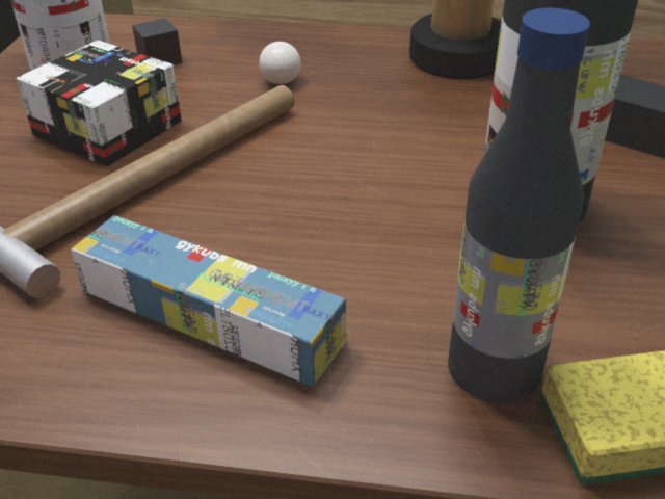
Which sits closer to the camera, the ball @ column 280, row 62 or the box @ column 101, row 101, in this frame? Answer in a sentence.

It's the box.

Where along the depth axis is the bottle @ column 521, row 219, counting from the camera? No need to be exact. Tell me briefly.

39 cm, roughly.

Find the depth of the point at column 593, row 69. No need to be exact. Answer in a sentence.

It's 52 cm away.

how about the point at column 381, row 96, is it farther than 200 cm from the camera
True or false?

False

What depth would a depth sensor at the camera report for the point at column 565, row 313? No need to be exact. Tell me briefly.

Maybe 53 cm.

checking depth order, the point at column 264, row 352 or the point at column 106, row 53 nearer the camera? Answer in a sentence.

The point at column 264, row 352 is closest.

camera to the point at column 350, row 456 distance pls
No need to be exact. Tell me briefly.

Close to 44 cm.

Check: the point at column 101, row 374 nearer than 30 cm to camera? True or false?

False

